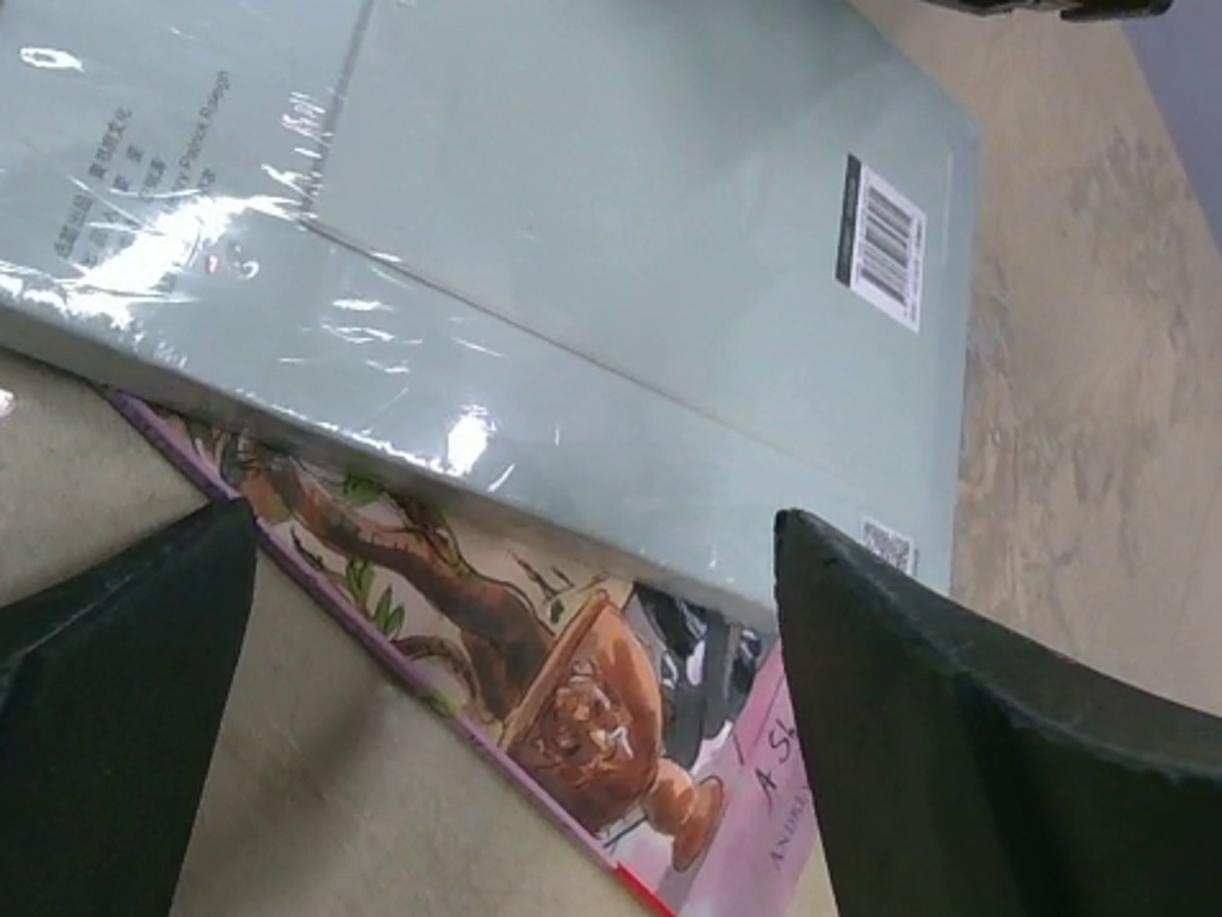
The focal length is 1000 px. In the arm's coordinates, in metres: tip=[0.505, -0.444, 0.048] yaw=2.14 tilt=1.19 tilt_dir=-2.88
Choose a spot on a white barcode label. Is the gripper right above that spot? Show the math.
White barcode label: at (882, 242)
Going straight down, the gripper lands at: (413, 542)
Offset right in the image ≈ 0.107 m
Offset up in the image ≈ 0.071 m
Image right, in the arm's axes = (cos(yaw), sin(yaw)) = (cos(2.14), sin(2.14)) = (-0.539, 0.842)
Image up, in the arm's axes = (-sin(yaw), cos(yaw)) = (-0.842, -0.539)
Move = offset right × image right + offset up × image up = 0.107 × (-0.539, 0.842) + 0.071 × (-0.842, -0.539) = (-0.117, 0.052) m
Target = tip + move = (0.505, -0.444) + (-0.117, 0.052) = (0.388, -0.392) m
Length of the move = √((-0.117)² + 0.052²) = 0.128 m
Lined up (within 0.02 m)? 0.128 ≥ 0.02, so no
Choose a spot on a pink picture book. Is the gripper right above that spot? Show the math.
Pink picture book: at (636, 715)
Going straight down, the gripper lands at: (413, 542)
Offset right in the image ≈ 0.055 m
Offset up in the image ≈ -0.031 m
Image right, in the arm's axes = (cos(yaw), sin(yaw)) = (cos(2.14), sin(2.14)) = (-0.539, 0.842)
Image up, in the arm's axes = (-sin(yaw), cos(yaw)) = (-0.842, -0.539)
Move = offset right × image right + offset up × image up = 0.055 × (-0.539, 0.842) + (-0.031) × (-0.842, -0.539) = (-0.004, 0.063) m
Target = tip + move = (0.505, -0.444) + (-0.004, 0.063) = (0.501, -0.381) m
Length of the move = √((-0.004)² + 0.063²) = 0.063 m
Lined up (within 0.02 m)? 0.063 ≥ 0.02, so no
